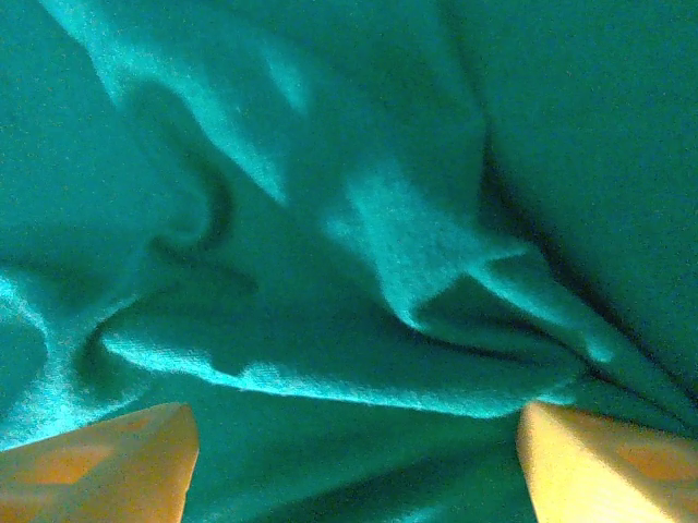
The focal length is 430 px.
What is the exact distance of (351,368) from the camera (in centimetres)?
9.1

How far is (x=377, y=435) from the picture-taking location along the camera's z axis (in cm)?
10.0

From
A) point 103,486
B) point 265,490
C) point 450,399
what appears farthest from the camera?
point 265,490

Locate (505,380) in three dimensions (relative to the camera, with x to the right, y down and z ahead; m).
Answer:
(0.030, 0.022, 0.082)

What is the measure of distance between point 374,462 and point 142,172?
9.4cm

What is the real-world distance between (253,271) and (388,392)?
0.141 ft

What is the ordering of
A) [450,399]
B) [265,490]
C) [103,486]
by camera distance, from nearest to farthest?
[103,486]
[450,399]
[265,490]

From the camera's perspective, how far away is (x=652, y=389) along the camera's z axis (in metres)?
0.08

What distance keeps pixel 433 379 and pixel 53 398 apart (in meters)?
0.10

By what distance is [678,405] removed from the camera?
2.98 inches

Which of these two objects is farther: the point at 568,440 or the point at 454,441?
the point at 454,441

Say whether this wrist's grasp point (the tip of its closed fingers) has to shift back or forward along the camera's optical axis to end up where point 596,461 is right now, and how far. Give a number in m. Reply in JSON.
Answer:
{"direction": "back", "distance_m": 0.028}

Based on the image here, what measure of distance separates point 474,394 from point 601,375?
0.078 ft

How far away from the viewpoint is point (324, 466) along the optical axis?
103 millimetres

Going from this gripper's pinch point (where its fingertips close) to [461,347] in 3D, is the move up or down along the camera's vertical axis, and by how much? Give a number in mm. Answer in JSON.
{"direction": "up", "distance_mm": 18}

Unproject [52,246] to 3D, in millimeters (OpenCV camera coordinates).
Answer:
(-82, -5, 117)

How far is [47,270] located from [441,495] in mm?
117

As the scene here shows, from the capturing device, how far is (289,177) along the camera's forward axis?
3.57 inches

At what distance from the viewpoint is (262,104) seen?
3.60 inches

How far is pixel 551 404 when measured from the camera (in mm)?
85

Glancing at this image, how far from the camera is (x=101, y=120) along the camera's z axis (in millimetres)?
115

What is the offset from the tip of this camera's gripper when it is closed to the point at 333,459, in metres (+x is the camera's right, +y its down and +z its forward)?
(-0.006, 0.012, 0.010)

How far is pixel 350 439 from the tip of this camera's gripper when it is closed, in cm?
1.1

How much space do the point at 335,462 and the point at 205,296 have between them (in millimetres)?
51

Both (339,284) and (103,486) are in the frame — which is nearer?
(103,486)

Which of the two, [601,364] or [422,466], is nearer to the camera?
[601,364]

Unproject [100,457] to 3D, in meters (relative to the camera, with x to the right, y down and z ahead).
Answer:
(-0.041, 0.032, 0.070)
